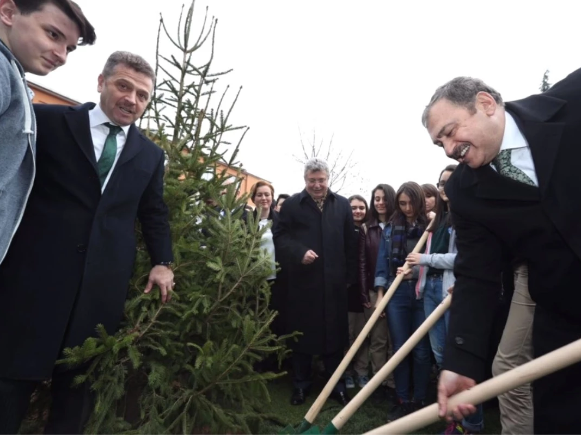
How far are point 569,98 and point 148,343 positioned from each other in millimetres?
2419

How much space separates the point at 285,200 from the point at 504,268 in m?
2.99

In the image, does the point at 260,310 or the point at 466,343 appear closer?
the point at 466,343

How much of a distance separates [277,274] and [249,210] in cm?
179

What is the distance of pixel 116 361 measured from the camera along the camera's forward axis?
2.25m

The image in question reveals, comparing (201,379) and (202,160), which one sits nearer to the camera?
(201,379)

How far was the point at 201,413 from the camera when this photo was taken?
242cm

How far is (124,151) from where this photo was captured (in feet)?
7.48

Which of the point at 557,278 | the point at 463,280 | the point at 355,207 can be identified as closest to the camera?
the point at 557,278

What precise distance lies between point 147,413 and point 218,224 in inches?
46.8

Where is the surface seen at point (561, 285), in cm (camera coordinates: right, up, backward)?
(108, -27, -159)

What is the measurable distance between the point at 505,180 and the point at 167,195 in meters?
2.05

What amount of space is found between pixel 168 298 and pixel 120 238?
1.53 ft

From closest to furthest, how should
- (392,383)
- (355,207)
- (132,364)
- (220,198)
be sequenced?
(132,364) → (220,198) → (392,383) → (355,207)

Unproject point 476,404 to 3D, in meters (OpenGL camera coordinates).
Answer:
(0.77, -0.78, -1.67)

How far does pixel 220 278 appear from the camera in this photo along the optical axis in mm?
2564

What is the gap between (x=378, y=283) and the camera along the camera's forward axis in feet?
14.1

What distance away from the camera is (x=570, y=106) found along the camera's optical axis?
5.31 feet

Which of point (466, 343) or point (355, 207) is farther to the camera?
point (355, 207)

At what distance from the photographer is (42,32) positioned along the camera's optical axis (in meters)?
1.78

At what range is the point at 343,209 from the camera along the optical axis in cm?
468

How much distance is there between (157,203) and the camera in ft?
8.13

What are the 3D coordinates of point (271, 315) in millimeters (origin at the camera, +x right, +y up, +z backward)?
(-128, -667, -2762)
